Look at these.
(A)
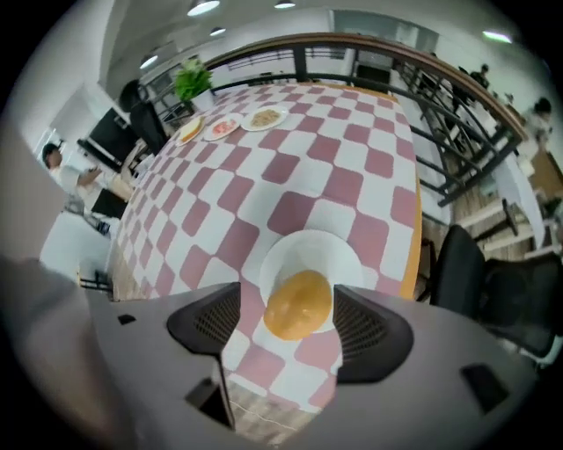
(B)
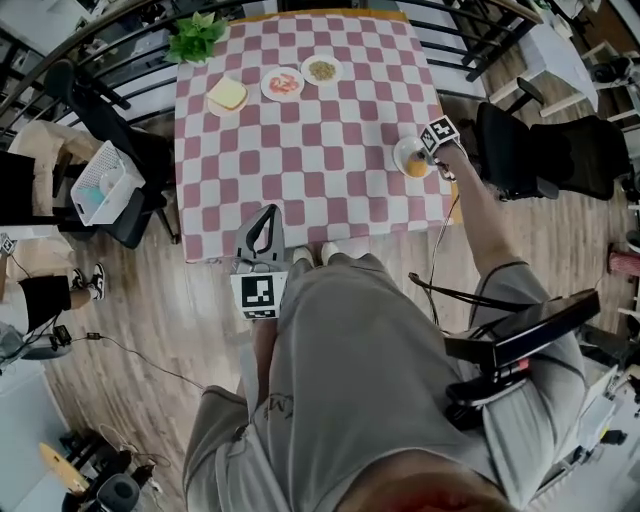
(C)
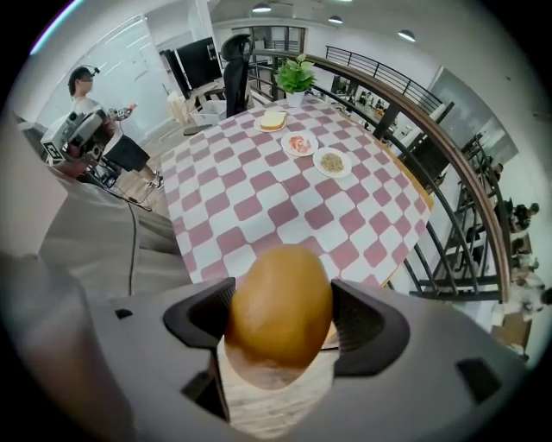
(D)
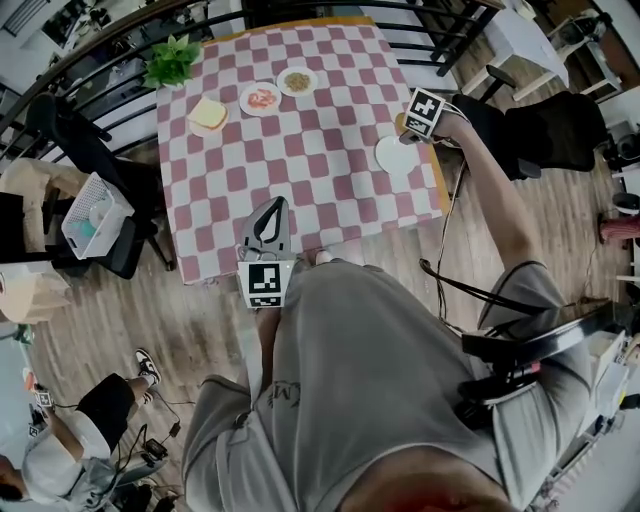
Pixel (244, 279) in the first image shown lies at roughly 20.8cm from the camera.
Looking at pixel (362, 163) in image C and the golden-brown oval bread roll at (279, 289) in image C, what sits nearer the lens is the golden-brown oval bread roll at (279, 289) in image C.
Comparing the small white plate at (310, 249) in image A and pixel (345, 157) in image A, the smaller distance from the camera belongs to the small white plate at (310, 249) in image A.
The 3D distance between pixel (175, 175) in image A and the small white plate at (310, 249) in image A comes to 47.5cm.
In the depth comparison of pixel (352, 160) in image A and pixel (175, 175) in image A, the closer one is pixel (352, 160) in image A.
